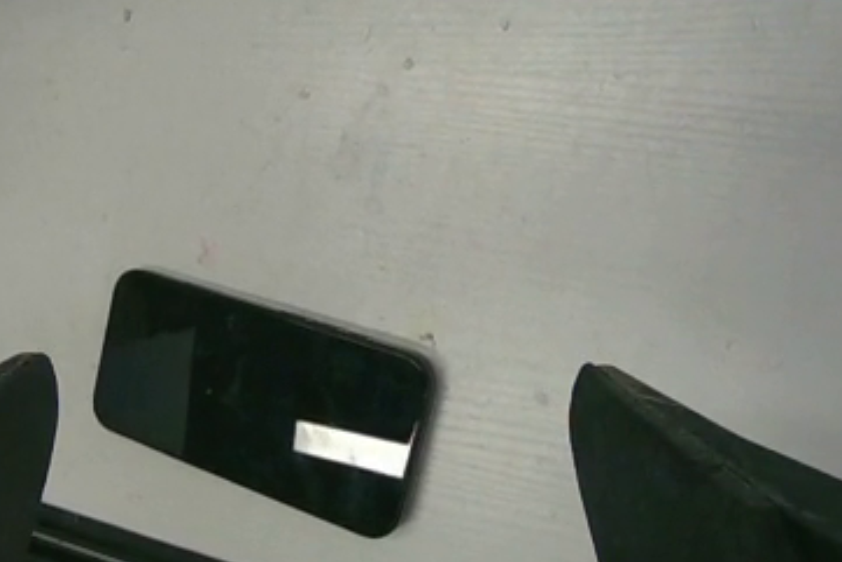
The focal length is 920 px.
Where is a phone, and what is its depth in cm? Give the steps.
Position in the image: (302, 409)
Edge pixels: (233, 480), (287, 312)
Size in the image = sqrt((287 - 233)^2 + (480 - 312)^2) = 176 px
True size ≈ 7.2 cm
Depth = focal length * true size / size in the image = 920 * 7.2 / 176 = 37.6 cm
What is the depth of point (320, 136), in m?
0.353
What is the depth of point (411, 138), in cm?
33.7
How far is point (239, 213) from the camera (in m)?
0.370
